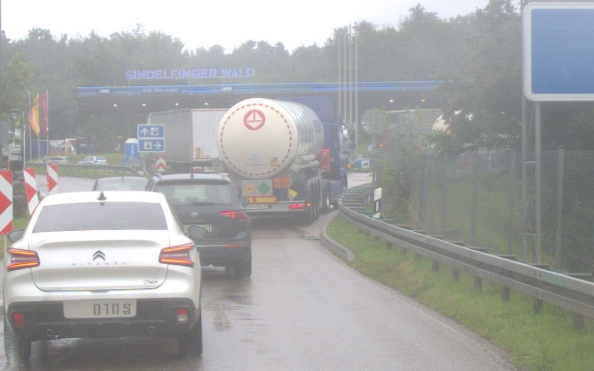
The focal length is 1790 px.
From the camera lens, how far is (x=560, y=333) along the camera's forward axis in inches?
683

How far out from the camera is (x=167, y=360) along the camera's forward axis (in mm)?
14894

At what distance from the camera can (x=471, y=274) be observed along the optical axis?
23.8m

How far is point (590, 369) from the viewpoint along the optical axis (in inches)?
576

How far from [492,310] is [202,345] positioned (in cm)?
624

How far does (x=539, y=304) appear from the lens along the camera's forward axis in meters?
20.1

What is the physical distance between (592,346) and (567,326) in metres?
2.07

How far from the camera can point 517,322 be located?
18693 millimetres

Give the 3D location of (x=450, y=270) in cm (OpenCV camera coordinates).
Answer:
(232, 127, 2716)

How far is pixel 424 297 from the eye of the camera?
944 inches

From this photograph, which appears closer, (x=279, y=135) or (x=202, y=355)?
(x=202, y=355)

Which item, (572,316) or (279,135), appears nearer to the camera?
(572,316)

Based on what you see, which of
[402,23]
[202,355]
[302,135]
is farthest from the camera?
[302,135]

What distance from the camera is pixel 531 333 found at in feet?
58.1

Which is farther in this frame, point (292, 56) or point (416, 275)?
point (292, 56)

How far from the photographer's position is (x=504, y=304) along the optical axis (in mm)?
20833

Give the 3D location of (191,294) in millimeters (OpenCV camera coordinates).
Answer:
(-883, 911, 14980)

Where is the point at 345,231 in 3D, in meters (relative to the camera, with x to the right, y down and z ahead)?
(1.05, 1.01, 39.48)

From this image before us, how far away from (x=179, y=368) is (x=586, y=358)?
3.50m

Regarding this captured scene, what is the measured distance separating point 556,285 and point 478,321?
2.49m

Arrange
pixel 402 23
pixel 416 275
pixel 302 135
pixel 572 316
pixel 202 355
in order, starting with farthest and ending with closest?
pixel 302 135 → pixel 416 275 → pixel 402 23 → pixel 572 316 → pixel 202 355

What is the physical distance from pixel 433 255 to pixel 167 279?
14764mm

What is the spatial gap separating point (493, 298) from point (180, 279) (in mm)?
7743
